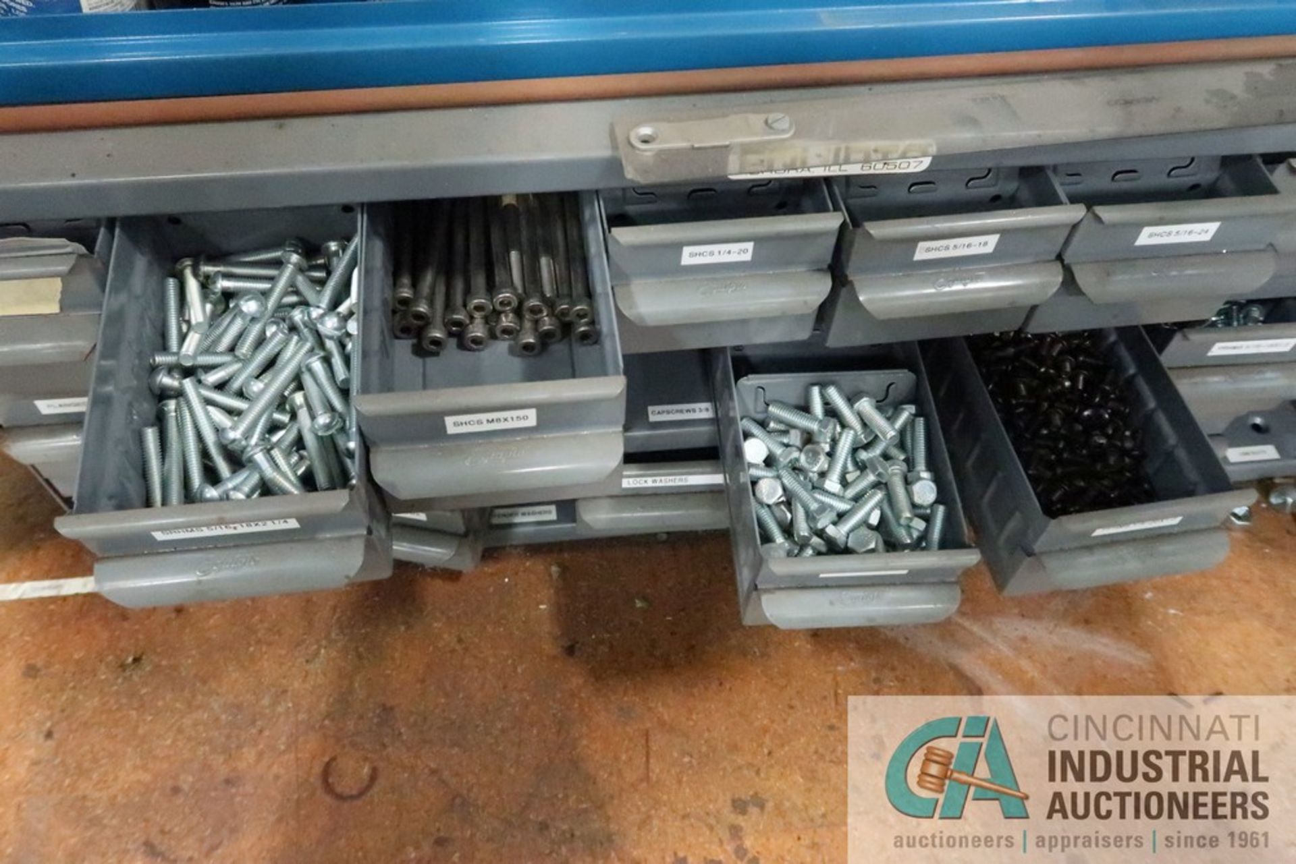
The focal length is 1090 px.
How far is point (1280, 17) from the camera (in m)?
0.498
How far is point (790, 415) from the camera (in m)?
0.677
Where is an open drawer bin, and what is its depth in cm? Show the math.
Location: (202, 529)
Edge pixels: (156, 218), (233, 595)
Size in pixels = sqrt((233 - 156)**2 + (595 - 218)**2) = 385 px
Actual size ~ 17.0 cm
Distance from the camera = focal length * actual size / size in pixels = 1090 * 17.0 / 385 = 48.1 cm
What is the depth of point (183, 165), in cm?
46.0
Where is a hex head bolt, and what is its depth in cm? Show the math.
Location: (266, 392)
Edge pixels: (221, 477), (308, 343)
Size in pixels = sqrt((308 - 221)**2 + (477 - 343)**2) = 160 px
Actual size ~ 8.2 cm
Distance from the camera = focal length * actual size / size in pixels = 1090 * 8.2 / 160 = 55.9 cm
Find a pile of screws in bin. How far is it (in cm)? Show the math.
Location: (256, 376)
Edge pixels: (214, 500), (300, 241)
Size in pixels = sqrt((300 - 214)**2 + (500 - 241)**2) = 273 px
Actual size ~ 14.0 cm
Distance from the camera = focal length * actual size / size in pixels = 1090 * 14.0 / 273 = 55.9 cm
